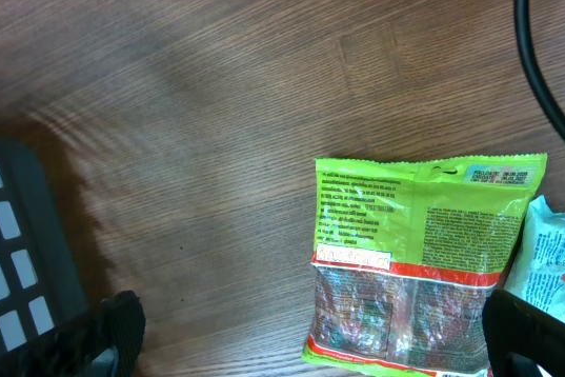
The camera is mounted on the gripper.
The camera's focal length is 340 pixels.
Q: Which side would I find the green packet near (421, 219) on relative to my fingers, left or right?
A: right
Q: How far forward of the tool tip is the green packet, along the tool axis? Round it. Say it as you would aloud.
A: twelve centimetres
